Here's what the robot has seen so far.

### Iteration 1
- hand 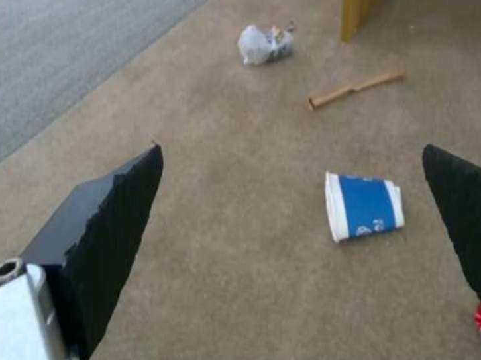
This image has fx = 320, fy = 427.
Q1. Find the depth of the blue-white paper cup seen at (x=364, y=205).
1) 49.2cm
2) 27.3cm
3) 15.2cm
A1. 1) 49.2cm


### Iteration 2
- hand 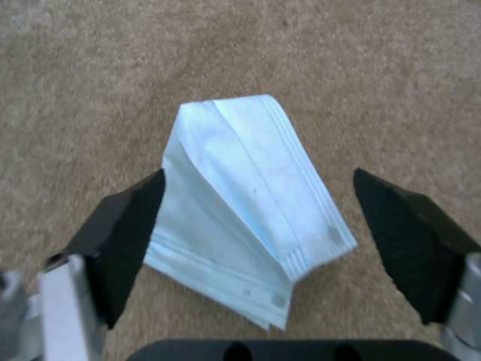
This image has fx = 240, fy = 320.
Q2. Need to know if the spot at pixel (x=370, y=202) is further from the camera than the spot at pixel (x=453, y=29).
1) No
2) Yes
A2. 1) No

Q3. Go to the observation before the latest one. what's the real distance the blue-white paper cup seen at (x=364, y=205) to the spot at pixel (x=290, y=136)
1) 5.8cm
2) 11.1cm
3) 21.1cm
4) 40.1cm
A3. 3) 21.1cm

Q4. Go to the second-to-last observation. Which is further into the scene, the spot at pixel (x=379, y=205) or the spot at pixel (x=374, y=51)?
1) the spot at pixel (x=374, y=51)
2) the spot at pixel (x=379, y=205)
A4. 1) the spot at pixel (x=374, y=51)


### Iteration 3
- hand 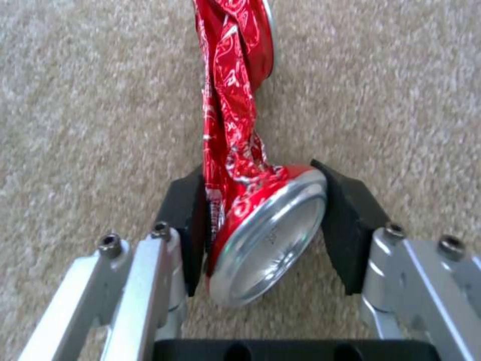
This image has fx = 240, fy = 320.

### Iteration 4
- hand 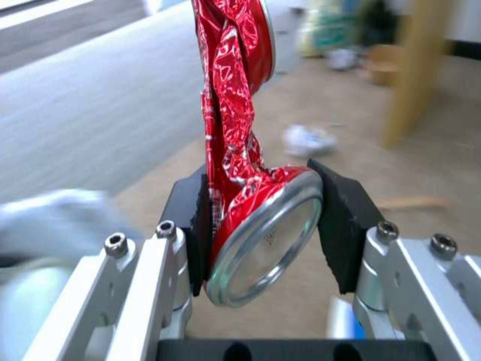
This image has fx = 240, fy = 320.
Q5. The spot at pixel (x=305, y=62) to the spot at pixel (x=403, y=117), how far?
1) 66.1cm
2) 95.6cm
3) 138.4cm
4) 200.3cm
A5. 1) 66.1cm

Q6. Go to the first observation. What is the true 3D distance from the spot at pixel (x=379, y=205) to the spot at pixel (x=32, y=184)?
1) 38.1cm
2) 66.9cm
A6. 2) 66.9cm

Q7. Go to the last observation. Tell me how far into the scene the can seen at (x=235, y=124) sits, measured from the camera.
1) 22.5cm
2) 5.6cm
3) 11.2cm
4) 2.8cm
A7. 3) 11.2cm

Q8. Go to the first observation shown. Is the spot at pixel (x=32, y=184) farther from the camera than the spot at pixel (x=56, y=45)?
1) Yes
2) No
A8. 2) No

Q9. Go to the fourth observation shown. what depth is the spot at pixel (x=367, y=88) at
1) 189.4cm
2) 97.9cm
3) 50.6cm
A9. 2) 97.9cm

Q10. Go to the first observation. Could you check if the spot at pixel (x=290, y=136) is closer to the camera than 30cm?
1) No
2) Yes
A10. 1) No

